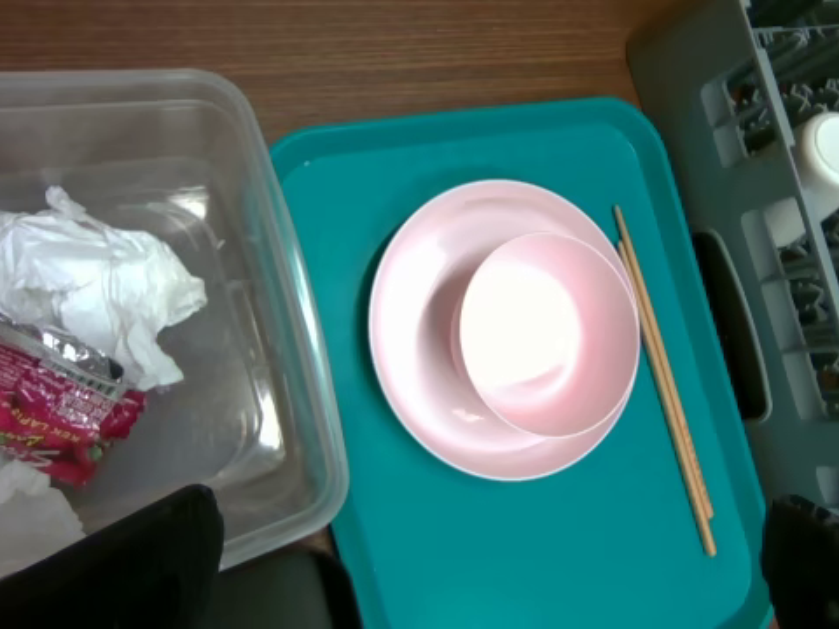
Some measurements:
* **TCP advance needed to reach the pink bowl located at (549, 325) (cm):** 26.6
* **end effector lateral offset to the pink bowl located at (549, 325) (cm; count left as positive):** -3.7
* **distance from fingertips to the pink plate located at (495, 210) (cm):** 28.8
